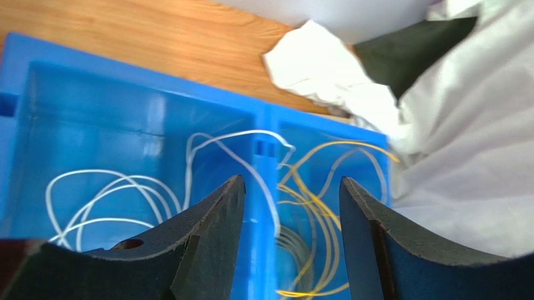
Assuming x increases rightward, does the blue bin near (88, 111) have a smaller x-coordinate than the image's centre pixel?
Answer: yes
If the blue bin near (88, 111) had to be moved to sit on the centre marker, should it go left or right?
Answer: right
